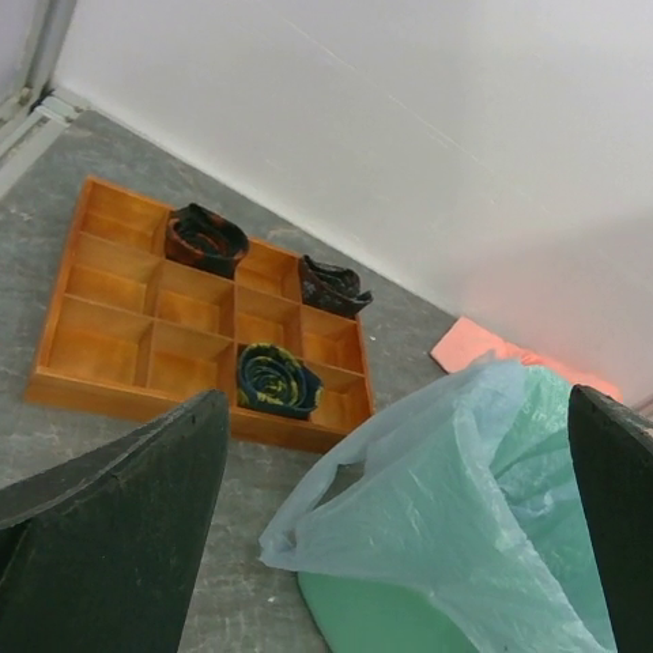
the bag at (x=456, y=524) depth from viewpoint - 38.8 centimetres
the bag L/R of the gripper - Right
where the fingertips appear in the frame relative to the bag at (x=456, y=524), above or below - Above
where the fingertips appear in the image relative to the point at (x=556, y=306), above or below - Below
